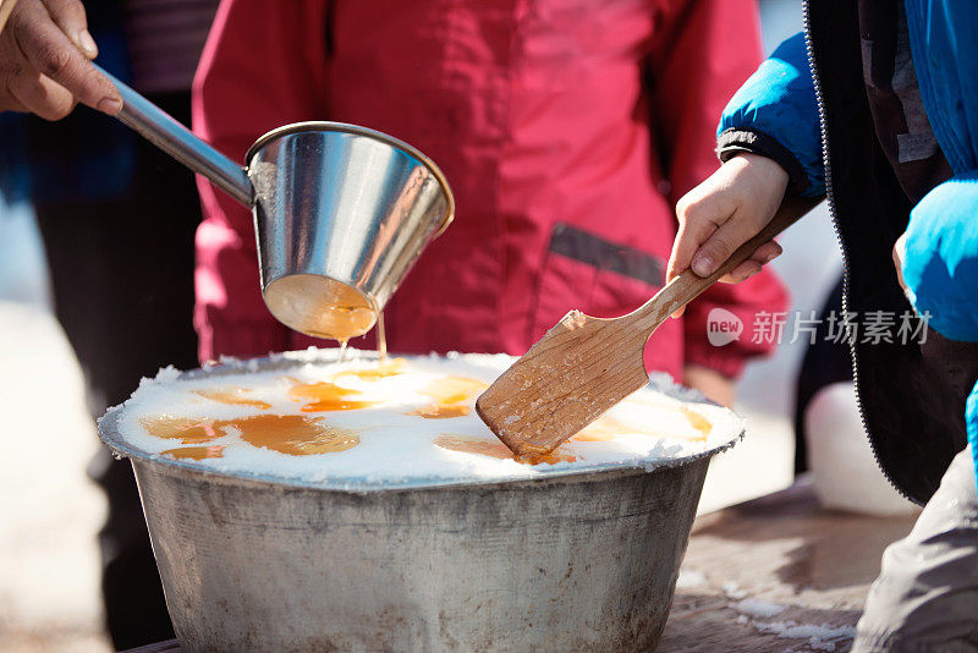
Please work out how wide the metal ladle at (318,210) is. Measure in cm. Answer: About 13.7 cm
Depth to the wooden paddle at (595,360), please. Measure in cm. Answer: About 90.1 cm
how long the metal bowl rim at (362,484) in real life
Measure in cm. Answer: About 38.5 cm
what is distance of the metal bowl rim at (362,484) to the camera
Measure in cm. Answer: About 77.6 cm
